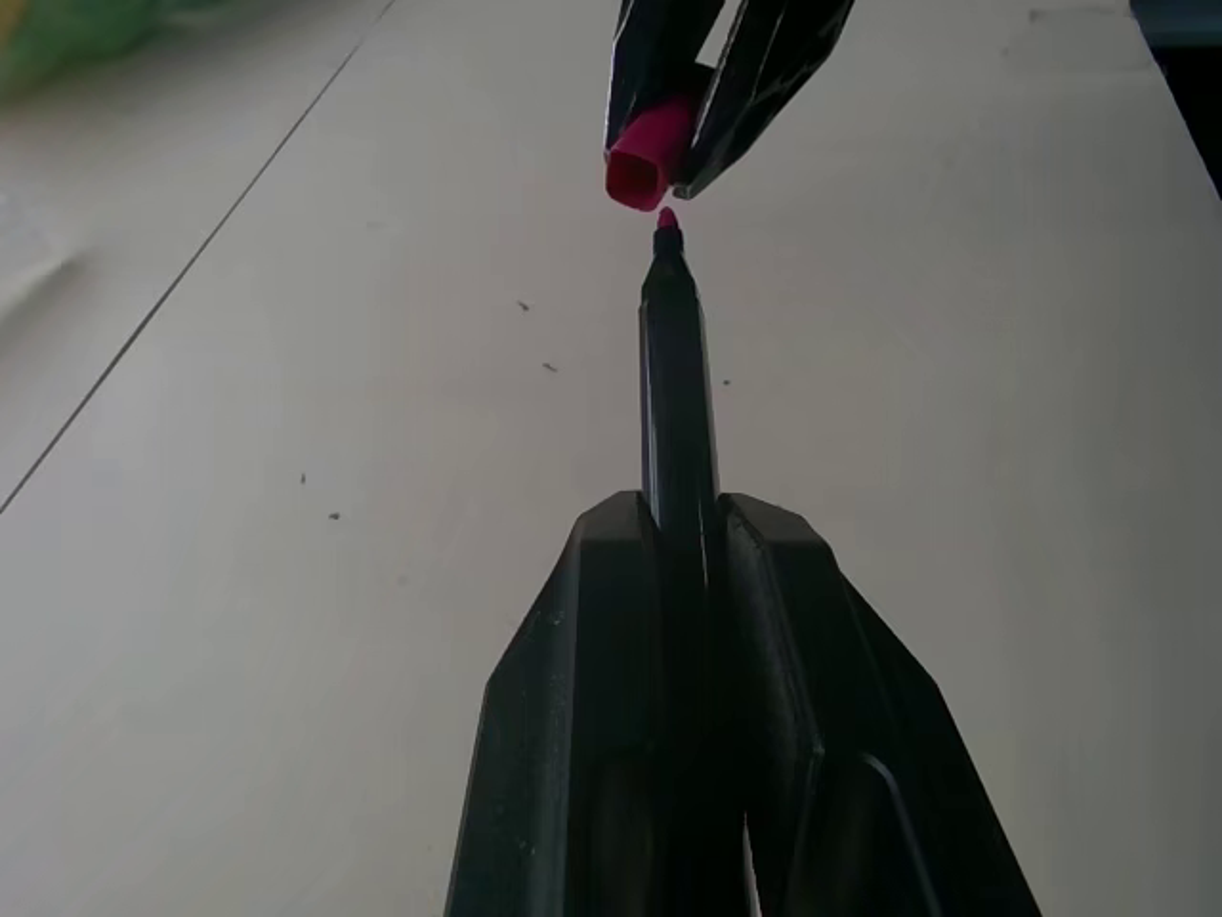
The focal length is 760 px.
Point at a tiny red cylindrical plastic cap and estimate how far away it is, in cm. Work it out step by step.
Pixel: (646, 153)
Edges: (621, 203), (675, 96)
Size in pixels = √((675 − 621)² + (203 − 96)²) = 120 px
Real size ≈ 1.9 cm
Distance = focal length × real size ÷ size in pixels = 760 × 1.9 ÷ 120 = 12.0 cm
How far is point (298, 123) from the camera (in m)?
0.358
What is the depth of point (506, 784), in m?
0.059
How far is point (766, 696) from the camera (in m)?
0.066
